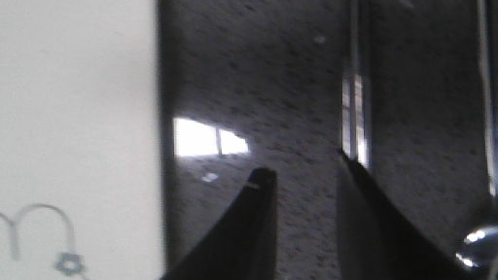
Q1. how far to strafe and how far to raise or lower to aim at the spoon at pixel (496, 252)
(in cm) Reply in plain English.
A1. In the plane at right angles to the fingers, the tool must move to align with the spoon at pixel (496, 252) by 8.2 cm right and 7.8 cm down.

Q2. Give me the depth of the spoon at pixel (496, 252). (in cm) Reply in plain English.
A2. The camera sees the spoon at pixel (496, 252) at a depth of 21.2 cm.

